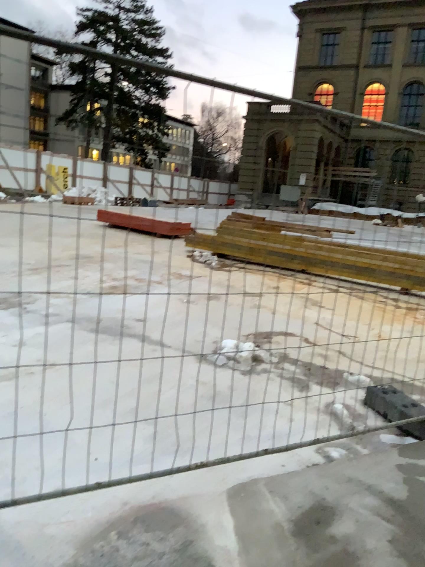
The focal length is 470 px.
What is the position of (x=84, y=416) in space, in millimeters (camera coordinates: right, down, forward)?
(-785, 856, 2895)

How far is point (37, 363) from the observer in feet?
12.1

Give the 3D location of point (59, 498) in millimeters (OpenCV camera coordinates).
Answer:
(-712, 1036, 2205)

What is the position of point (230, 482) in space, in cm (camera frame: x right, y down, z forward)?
(10, 109, 249)

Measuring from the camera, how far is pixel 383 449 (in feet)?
9.71

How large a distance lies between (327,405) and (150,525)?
5.97 ft

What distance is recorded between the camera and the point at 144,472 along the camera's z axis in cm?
241

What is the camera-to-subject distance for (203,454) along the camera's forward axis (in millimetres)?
2592

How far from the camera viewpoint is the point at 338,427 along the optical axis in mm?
3221

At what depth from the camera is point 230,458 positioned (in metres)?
2.66

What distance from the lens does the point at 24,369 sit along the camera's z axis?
140 inches

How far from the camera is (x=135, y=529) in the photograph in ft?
6.91

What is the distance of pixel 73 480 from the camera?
7.83ft

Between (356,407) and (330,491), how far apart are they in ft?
3.91
